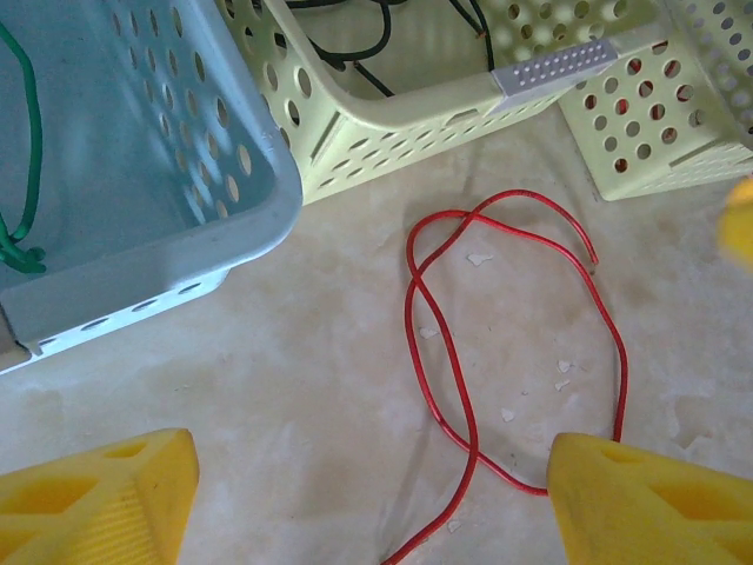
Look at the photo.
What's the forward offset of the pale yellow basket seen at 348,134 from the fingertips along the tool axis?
3.1 inches.
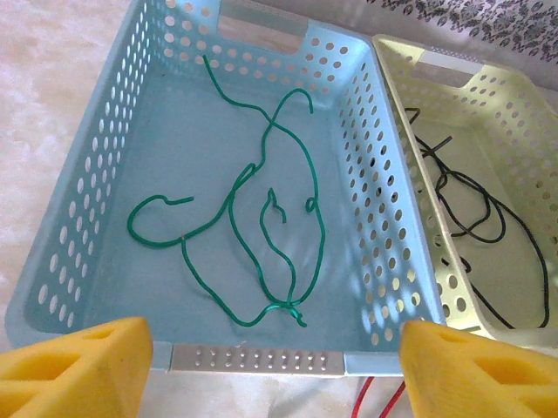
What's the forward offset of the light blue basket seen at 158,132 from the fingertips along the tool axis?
8.9 inches.
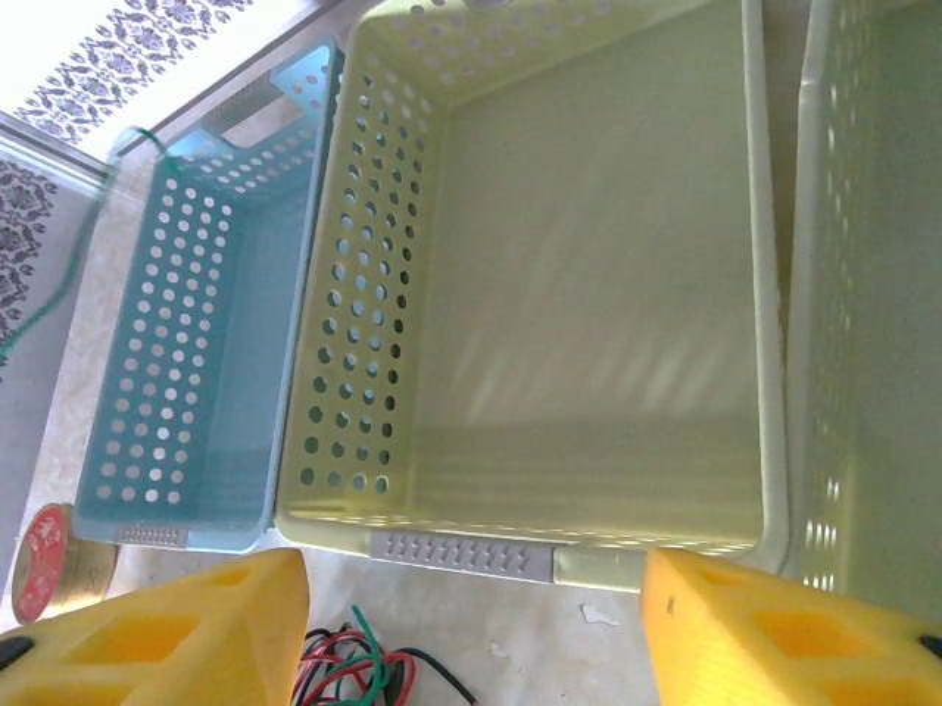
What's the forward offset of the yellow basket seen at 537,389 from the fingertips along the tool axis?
7.3 inches.
